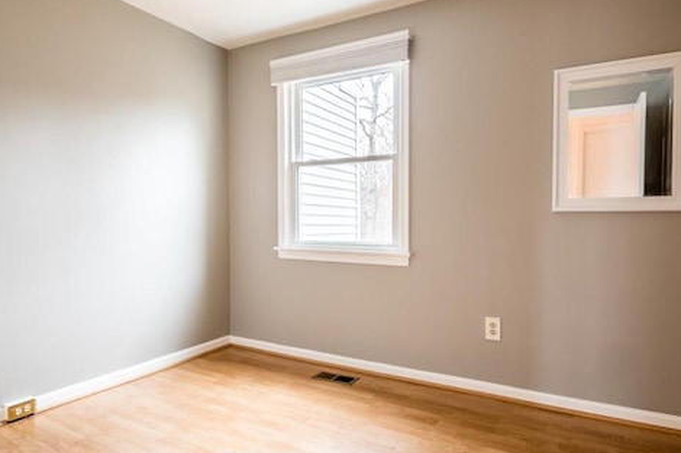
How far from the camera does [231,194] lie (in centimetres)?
363

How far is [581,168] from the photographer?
2199 millimetres

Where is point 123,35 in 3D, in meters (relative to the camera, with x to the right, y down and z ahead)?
(-1.42, -1.26, 2.86)

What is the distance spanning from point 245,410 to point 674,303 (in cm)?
233

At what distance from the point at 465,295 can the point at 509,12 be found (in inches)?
67.4

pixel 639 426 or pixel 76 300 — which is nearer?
pixel 639 426

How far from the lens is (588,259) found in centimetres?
220

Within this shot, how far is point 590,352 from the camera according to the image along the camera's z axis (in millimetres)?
2200

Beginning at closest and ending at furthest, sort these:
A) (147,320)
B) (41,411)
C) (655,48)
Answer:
(655,48), (41,411), (147,320)

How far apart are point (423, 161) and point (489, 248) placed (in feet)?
2.29

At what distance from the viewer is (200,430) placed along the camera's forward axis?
2.17 meters

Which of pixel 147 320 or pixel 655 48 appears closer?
pixel 655 48

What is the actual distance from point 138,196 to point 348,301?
1.64m

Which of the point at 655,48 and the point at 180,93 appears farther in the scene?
the point at 180,93

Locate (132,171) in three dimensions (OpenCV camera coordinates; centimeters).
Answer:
(-140, -37, 293)

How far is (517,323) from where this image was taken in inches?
94.6

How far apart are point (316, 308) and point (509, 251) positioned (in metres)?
1.48

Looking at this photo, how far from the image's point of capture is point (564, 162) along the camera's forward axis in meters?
2.24

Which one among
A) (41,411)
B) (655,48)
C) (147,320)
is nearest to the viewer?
(655,48)

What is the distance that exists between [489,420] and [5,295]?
265 centimetres

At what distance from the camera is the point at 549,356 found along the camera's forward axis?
2315 mm

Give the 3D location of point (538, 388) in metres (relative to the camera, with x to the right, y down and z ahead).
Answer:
(1.15, 0.94, 2.35)

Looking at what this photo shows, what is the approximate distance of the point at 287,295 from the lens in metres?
3.33
